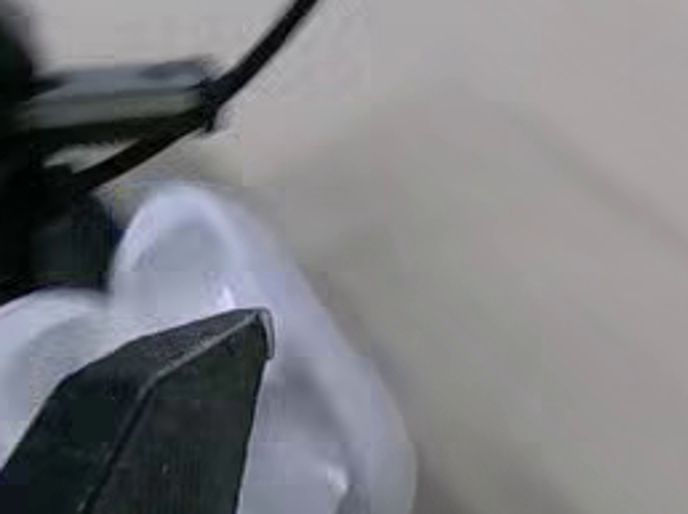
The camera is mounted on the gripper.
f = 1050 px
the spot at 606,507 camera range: 23 centimetres
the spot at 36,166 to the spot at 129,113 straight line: 2 centimetres
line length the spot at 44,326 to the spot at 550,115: 19 centimetres
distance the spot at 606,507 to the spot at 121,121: 13 centimetres
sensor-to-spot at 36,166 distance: 19 centimetres
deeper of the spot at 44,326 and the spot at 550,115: the spot at 550,115
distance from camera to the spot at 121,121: 20 centimetres
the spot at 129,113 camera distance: 20 centimetres
